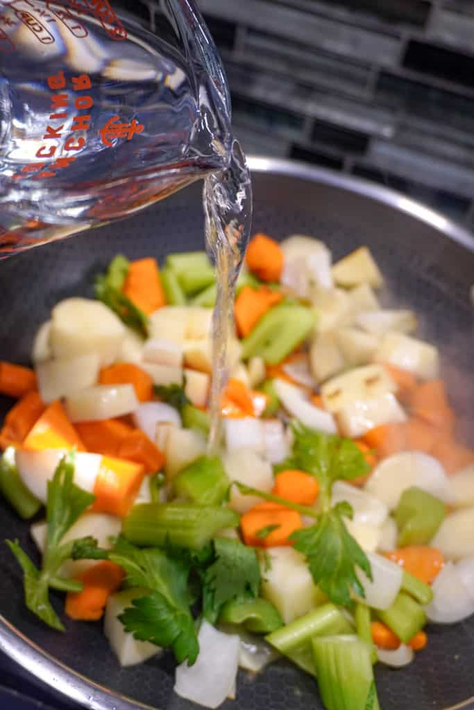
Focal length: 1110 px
The object referred to as the onion piece at pixel (303, 408) is roughly 3.1 centimetres long.
Taking its longest dimension, the green celery piece at pixel (176, 524) measures about 3.7 centimetres.
The width of the green celery piece at pixel (176, 524) is 1.4 centimetres.
Measured across, the diced potato at pixel (289, 584) comes to 2.4 centimetres.
Checking the diced carrot at pixel (94, 591) against the onion piece at pixel (303, 408), the one with less depth is the diced carrot.
The camera sees the green celery piece at pixel (176, 524) at a depth of 35.6 centimetres.
